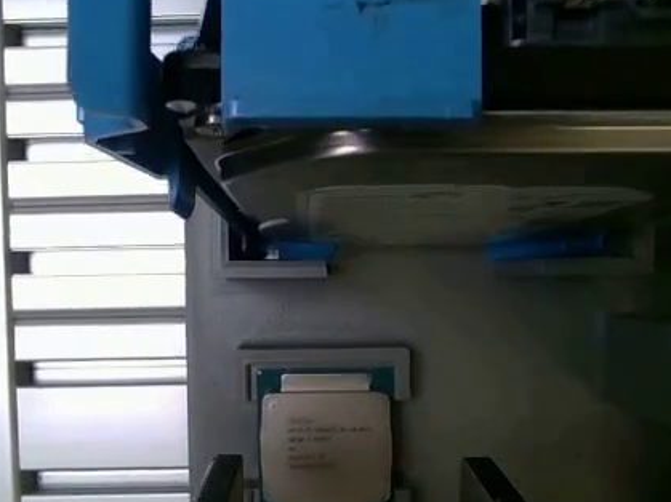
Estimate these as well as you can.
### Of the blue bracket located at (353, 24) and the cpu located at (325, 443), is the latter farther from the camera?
Yes

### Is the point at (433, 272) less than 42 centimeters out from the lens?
Yes

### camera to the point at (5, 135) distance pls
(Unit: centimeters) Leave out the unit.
22.0

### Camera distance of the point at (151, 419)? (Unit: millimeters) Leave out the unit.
218

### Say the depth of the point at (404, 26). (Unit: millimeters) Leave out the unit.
63

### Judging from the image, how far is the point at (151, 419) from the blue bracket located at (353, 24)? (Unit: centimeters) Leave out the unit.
18.8

